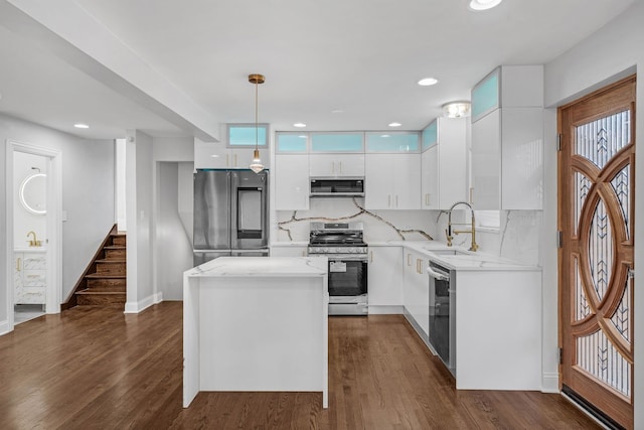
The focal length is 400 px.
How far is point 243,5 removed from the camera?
2.10 m

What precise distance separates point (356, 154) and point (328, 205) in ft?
2.77

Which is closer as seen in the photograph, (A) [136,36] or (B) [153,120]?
(A) [136,36]

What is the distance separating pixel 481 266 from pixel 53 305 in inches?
209

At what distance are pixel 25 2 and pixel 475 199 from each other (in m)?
3.21

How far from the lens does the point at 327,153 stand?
5.27 meters

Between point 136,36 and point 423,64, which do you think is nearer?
point 136,36

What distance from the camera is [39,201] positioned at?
5.73 meters

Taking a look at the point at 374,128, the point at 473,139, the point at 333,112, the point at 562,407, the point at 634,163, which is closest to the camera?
the point at 634,163

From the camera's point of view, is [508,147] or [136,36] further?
[508,147]

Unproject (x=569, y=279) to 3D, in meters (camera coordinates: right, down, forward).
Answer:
(1.75, 0.46, 2.81)

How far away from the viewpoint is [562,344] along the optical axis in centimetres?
289

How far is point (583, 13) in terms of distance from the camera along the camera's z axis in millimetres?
2197

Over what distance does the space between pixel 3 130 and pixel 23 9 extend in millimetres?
3402

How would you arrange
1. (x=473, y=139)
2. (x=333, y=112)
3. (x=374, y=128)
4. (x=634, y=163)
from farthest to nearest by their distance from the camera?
(x=374, y=128) → (x=333, y=112) → (x=473, y=139) → (x=634, y=163)

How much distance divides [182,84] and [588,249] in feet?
10.9

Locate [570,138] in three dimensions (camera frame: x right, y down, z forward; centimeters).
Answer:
(176, -54, 281)

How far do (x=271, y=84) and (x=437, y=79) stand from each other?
140 centimetres

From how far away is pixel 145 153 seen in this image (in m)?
5.37

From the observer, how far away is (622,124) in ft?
7.66

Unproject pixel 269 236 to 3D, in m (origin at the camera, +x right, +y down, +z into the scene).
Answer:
(-0.67, 0.27, 5.00)

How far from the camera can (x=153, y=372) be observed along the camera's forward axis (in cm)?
326

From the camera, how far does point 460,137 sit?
14.3 feet
